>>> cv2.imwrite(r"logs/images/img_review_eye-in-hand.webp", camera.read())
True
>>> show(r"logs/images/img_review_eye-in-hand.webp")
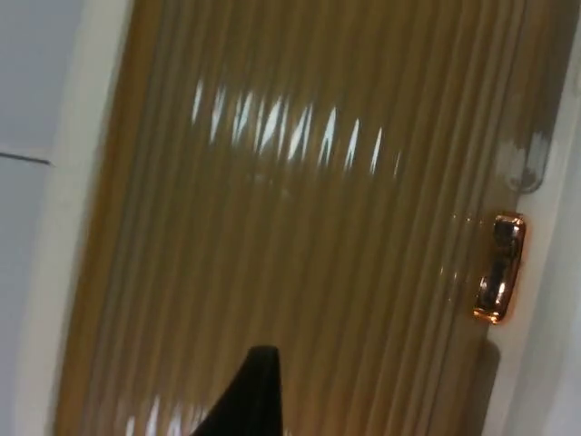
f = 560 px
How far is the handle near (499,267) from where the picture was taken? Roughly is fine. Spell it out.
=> two hundred twenty-two millimetres
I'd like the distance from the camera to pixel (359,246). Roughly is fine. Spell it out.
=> two hundred twenty-five millimetres
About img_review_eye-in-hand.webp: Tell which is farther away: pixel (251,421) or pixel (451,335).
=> pixel (451,335)
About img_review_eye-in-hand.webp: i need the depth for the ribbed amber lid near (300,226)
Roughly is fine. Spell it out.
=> two hundred twenty-five millimetres
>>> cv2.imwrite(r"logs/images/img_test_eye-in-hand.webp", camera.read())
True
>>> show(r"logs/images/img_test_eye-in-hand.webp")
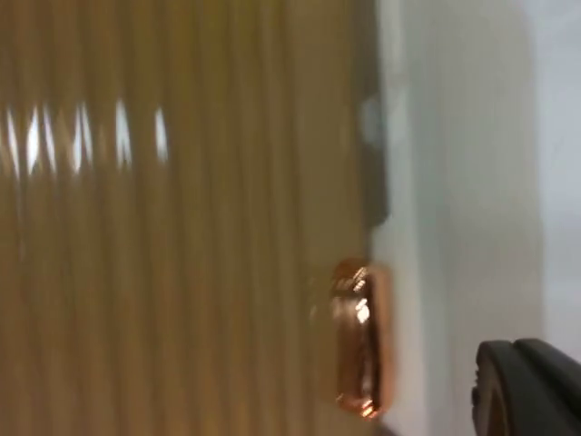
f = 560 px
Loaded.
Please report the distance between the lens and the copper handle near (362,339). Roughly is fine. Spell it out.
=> one hundred sixty-six millimetres
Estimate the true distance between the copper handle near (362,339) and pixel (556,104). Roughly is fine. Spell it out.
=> one hundred fifty-eight millimetres
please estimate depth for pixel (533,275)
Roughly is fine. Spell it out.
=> two hundred fifty-seven millimetres
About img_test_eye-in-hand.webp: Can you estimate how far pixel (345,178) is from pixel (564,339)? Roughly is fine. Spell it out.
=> one hundred fifty-five millimetres
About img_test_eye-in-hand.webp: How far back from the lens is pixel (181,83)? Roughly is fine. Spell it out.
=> one hundred fifty-five millimetres
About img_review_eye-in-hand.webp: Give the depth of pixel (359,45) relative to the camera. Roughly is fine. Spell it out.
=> two hundred nineteen millimetres
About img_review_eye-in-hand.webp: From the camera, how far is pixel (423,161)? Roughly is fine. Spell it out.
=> two hundred twenty-two millimetres
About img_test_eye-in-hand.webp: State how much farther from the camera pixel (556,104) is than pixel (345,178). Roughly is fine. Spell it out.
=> eighty-four millimetres
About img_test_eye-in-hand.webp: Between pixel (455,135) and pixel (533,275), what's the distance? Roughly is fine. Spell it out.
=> eighty-two millimetres
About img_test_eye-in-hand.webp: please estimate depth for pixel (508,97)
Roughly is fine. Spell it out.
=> two hundred thirty-seven millimetres
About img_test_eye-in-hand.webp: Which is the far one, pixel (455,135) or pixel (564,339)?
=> pixel (564,339)
